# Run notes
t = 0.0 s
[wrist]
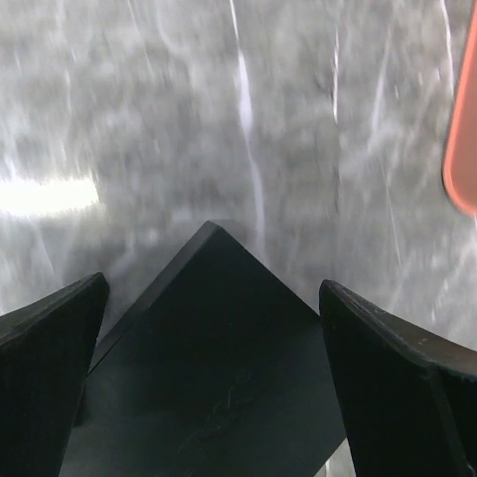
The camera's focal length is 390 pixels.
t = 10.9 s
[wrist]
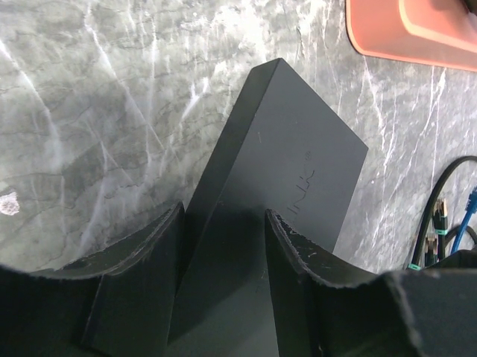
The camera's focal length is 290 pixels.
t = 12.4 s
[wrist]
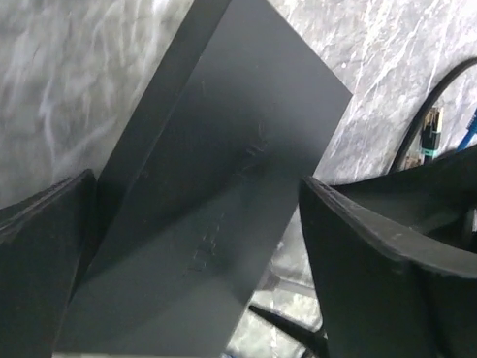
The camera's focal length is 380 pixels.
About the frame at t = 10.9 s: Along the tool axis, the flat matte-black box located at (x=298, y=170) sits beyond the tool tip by 30 millimetres.
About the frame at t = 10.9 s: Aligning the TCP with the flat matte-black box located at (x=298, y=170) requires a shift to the right.
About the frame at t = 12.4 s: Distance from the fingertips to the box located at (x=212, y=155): 14 millimetres.
